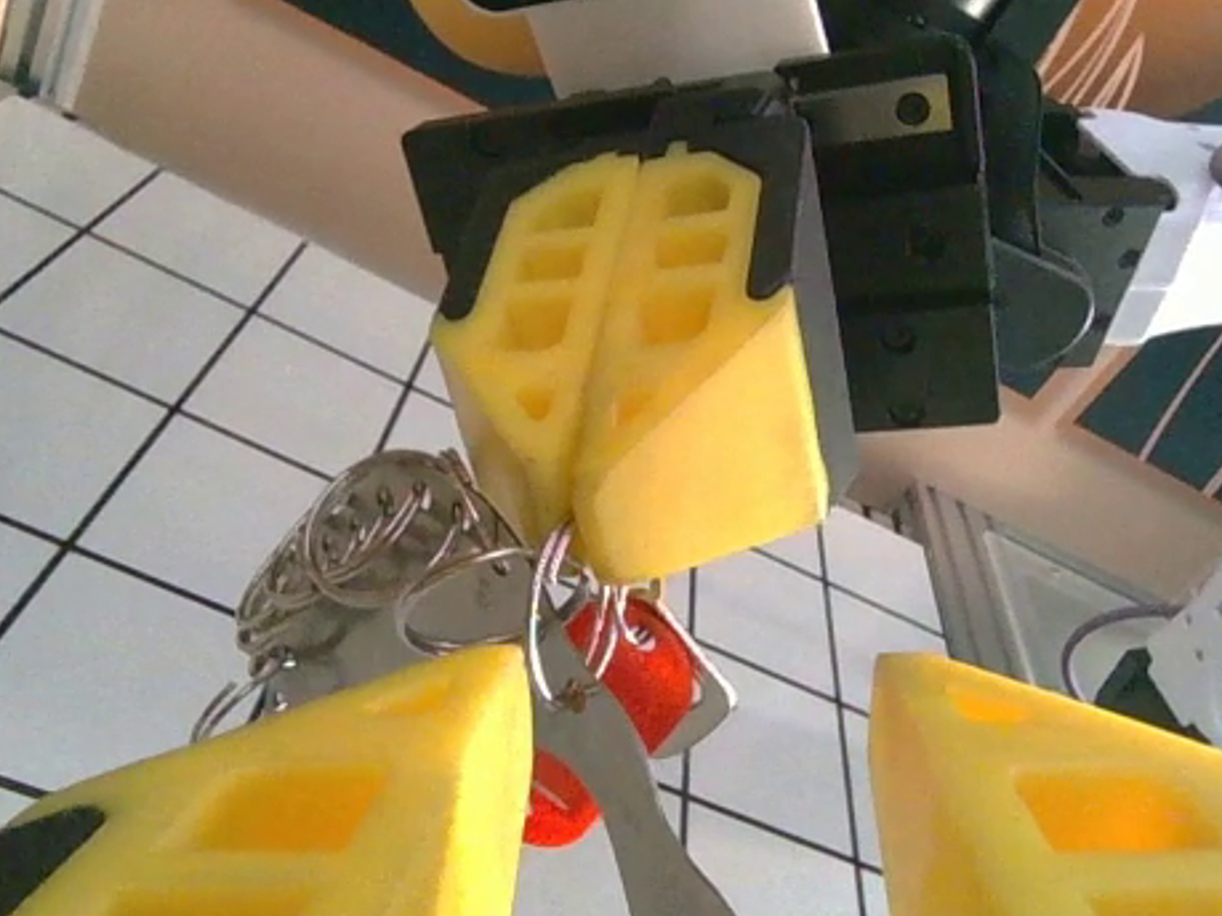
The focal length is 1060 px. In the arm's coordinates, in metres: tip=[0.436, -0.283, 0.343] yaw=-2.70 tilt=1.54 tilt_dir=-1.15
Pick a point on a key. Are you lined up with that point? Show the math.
Key: at (645, 834)
Where the gripper would land, going straight down: below the picture
Offset right in the picture ~ 0.012 m
Offset up in the picture ~ 0.011 m
Picture right, in the arm's axes = (cos(yaw), sin(yaw)) = (cos(-2.70), sin(-2.70)) = (-0.904, -0.427)
Picture up, in the arm's axes = (-sin(yaw), cos(yaw)) = (0.427, -0.904)
Move = offset right * picture right + offset up * picture up = 0.012 * (-0.904, -0.427) + 0.011 * (0.427, -0.904) = (-0.006, -0.015) m
New position = tip + move = (0.436, -0.283) + (-0.006, -0.015) = (0.430, -0.298) m
Distance to move = sqrt((-0.006)**2 + (-0.015)**2) = 0.016 m
Lined up (within 0.02 m)? 0.016 < 0.02, so yes
